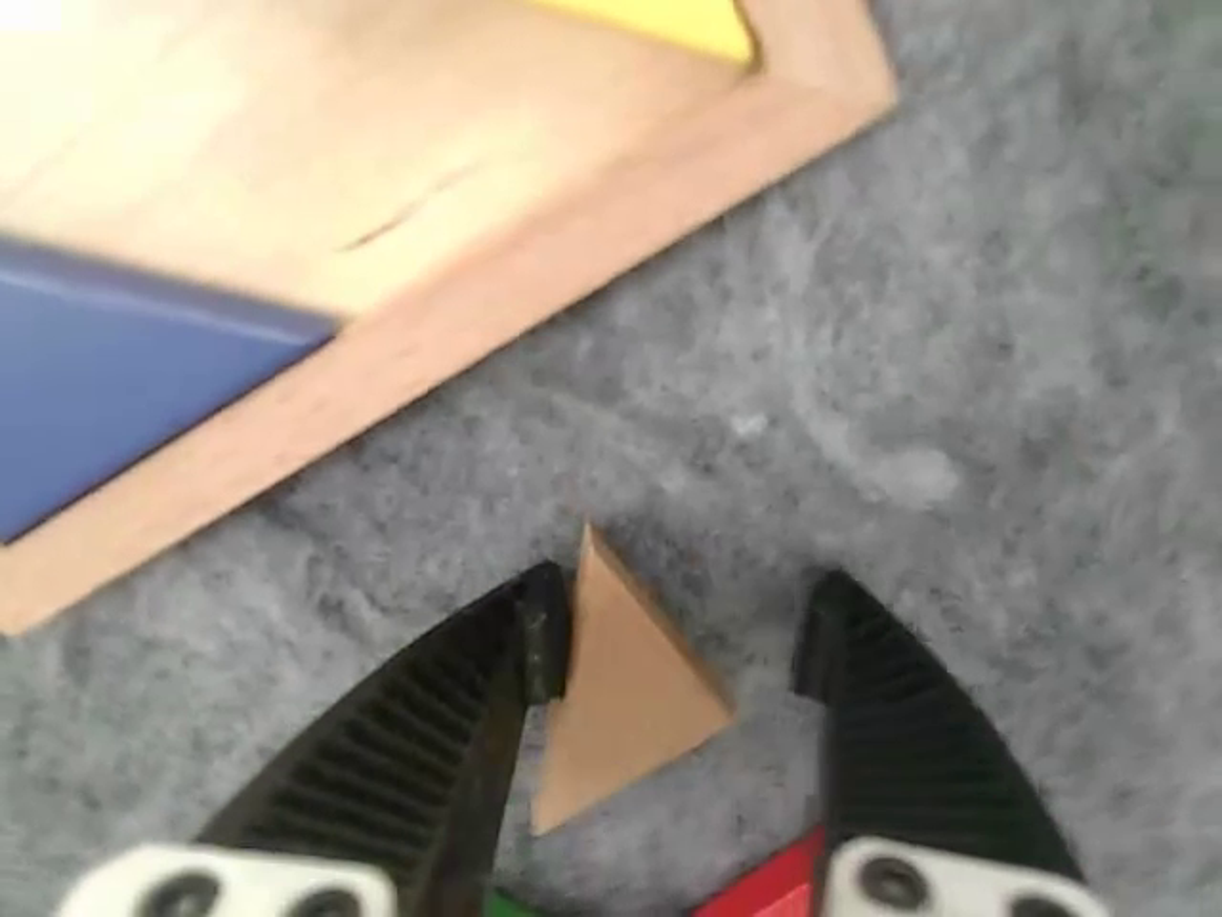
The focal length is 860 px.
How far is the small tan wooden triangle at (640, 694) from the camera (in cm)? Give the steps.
Physical size ≈ 2.4 cm
Edge pixels: (570, 680), (731, 713)
Size in the image = √((731 - 570)² + (713 - 680)²) = 164 px
Depth = focal length · physical size / size in the image = 860 · 2.4 / 164 = 12.6 cm
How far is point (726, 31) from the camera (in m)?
0.088
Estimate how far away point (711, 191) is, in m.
0.094
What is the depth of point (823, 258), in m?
0.106
